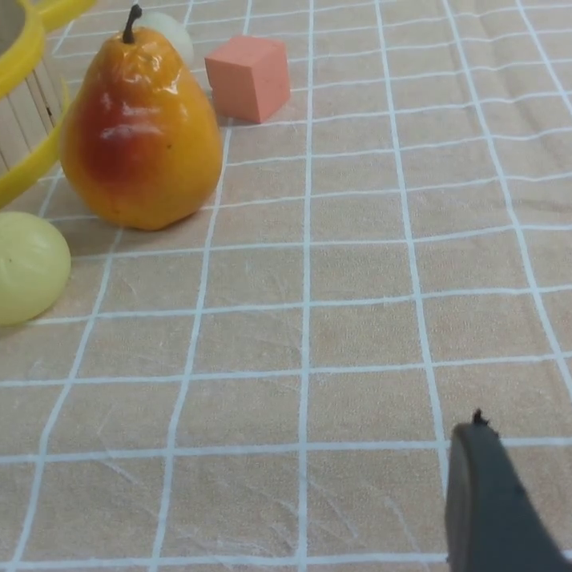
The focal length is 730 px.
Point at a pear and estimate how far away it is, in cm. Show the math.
Position in the image: (138, 135)
Edge pixels: (79, 91), (221, 159)
Span in pixels = √((221 - 79)² + (159 - 91)²) = 157 px
Real span ≈ 7.3 cm
Distance = focal length · real span / span in pixels = 730 · 7.3 / 157 = 33.9 cm
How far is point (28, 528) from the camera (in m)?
0.255
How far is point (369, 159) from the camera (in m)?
0.392
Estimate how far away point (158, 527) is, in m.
0.249
